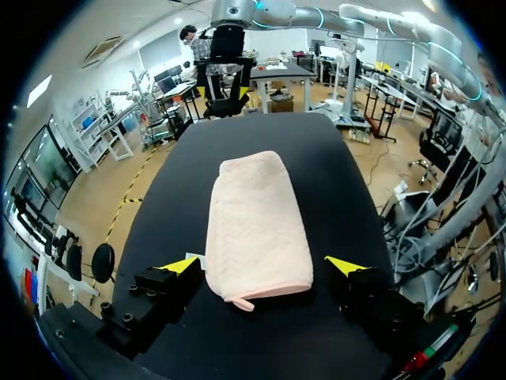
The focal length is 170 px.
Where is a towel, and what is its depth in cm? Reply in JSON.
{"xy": [257, 248], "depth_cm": 29.6}
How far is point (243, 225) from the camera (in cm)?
34.1
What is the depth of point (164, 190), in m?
0.46
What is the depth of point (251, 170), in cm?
42.9
